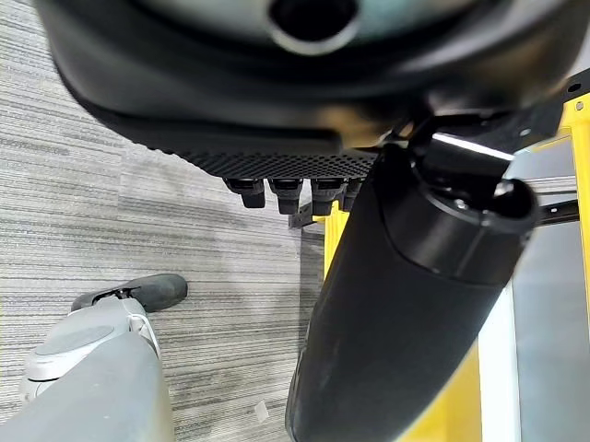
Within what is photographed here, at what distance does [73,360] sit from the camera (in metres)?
0.241

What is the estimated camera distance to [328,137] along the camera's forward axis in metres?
0.064

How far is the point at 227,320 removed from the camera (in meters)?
0.600

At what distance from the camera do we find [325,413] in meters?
0.079

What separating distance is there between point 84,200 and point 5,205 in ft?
0.349

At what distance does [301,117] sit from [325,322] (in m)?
0.051

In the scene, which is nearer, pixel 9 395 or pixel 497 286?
pixel 497 286

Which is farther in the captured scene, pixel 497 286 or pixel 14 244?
pixel 14 244

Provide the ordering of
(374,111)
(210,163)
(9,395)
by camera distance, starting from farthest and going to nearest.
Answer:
(9,395), (210,163), (374,111)

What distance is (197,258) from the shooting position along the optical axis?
587 mm

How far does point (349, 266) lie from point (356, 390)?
34mm

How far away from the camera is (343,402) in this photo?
76 mm

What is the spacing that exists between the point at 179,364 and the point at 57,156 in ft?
1.444

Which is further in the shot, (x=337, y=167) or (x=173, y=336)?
(x=173, y=336)

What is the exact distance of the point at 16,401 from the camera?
0.426 metres

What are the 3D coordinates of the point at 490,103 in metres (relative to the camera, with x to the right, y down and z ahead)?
(0.033, -0.023, 0.051)

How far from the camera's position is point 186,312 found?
56.4 cm

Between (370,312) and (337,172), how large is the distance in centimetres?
5.5

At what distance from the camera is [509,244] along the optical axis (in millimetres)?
54

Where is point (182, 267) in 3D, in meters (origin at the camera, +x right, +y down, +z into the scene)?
(-0.258, 0.079, 0.571)

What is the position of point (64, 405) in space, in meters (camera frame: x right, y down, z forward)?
(-0.150, 0.109, 0.169)

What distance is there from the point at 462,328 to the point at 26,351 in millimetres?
650

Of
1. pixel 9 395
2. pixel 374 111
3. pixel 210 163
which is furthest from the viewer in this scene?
pixel 9 395
